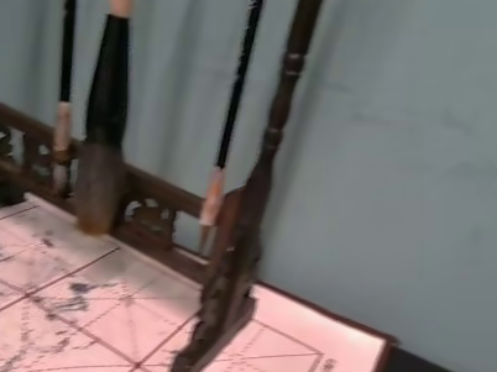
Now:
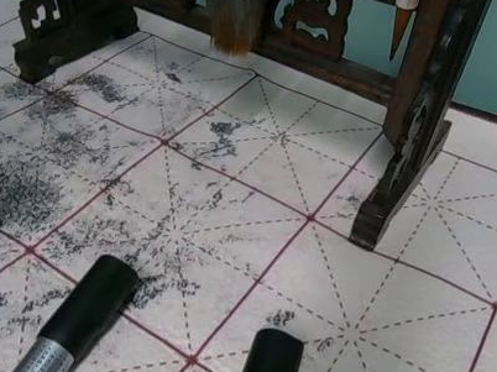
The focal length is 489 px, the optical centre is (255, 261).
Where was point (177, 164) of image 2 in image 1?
[34, 314]
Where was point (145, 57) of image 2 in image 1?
[26, 223]
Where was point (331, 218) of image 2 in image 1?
[155, 366]
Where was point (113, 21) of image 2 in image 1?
[3, 192]
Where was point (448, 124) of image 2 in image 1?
[254, 300]
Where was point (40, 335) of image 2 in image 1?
out of view
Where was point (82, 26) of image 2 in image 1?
out of view
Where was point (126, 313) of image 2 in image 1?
out of view
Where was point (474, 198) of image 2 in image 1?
[269, 357]
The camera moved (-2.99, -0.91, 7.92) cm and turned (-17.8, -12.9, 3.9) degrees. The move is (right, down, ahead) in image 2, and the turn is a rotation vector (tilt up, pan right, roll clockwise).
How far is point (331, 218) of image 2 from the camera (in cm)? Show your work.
Same point in image 1: (155, 366)
Lens distortion: small
Without the rotation = (155, 366) rotated by (17.8, 12.9, -3.9) degrees = (270, 214)
Disparity in x = 270 − 331 = -61 px
Pixels from centre = 270 − 255 = 15 px
Depth = (focal length × move right − pixels from centre × move ahead) / disparity = (489 × (-2.99) − 15 × 7.92) / (-61) = (-1462.11 − 118.8) / (-61) = -1580.91 / (-61) = 25.9 cm
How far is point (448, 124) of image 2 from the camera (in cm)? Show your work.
Same point in image 1: (254, 300)
Lens distortion: small
Without the rotation = (254, 300) rotated by (17.8, 12.9, -3.9) degrees = (366, 140)
Disparity in x = 366 − 448 = -82 px
Pixels from centre = 366 − 255 = 111 px
Depth = (focal length × move right − pixels from centre × move ahead) / disparity = (489 × (-2.99) − 111 × 7.92) / (-82) = (-1462.11 − 879.12) / (-82) = -2341.23 / (-82) = 28.6 cm
